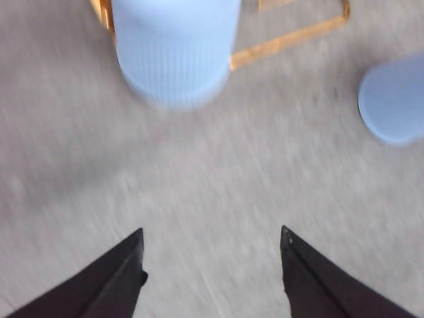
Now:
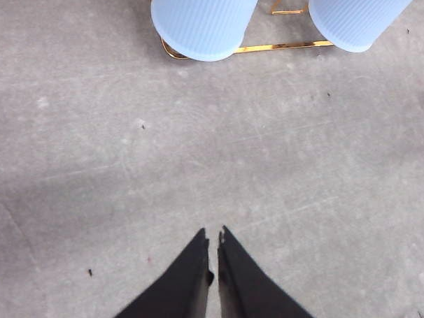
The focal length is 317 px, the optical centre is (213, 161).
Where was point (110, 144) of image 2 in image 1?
[96, 212]
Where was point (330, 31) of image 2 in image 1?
moved
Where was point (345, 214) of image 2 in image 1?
[360, 229]
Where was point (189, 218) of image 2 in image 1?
[191, 272]
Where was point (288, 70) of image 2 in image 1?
[285, 71]
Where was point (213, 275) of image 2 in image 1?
on the gripper
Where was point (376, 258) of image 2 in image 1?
[395, 269]
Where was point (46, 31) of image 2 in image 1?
[1, 99]
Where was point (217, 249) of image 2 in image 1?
on the gripper
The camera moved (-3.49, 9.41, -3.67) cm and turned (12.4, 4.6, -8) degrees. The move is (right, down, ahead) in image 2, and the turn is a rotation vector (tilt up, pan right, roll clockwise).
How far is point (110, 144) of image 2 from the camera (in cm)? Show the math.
Match in image 1: (96, 212)
Lens distortion: small
With the camera's turn undone = (96, 212) rotated by (-12.4, -4.6, 8) degrees = (47, 268)
Parallax in y = 268 - 144 = 124 px
Pixels from centre = 268 - 161 = 107 px
Depth = (focal length * move down - pixels from centre * move ahead) / parallax = (317 * 9.41 - 107 * (-3.67)) / 124 = (2982.97 - (-392.69)) / 124 = 3375.66 / 124 = 27.2 cm
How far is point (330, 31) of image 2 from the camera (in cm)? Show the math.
Match in image 1: it moved, so can't triangulate
Depth: about 32.9 cm
